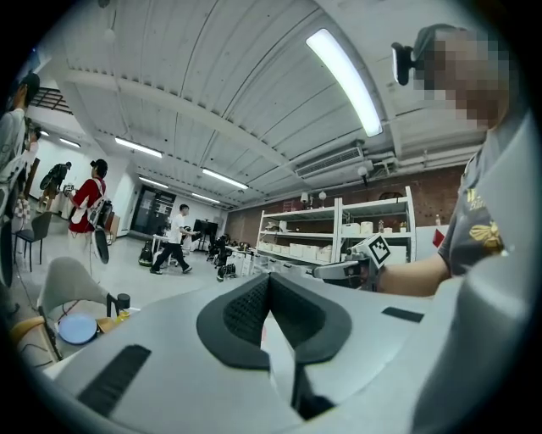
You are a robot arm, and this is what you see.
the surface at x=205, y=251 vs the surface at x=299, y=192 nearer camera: The surface at x=299, y=192.
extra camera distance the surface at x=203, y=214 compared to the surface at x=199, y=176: 167cm.
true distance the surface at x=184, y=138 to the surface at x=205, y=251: 544cm.
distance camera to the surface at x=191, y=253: 504cm.
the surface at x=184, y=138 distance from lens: 219cm.
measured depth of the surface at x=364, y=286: 22cm.
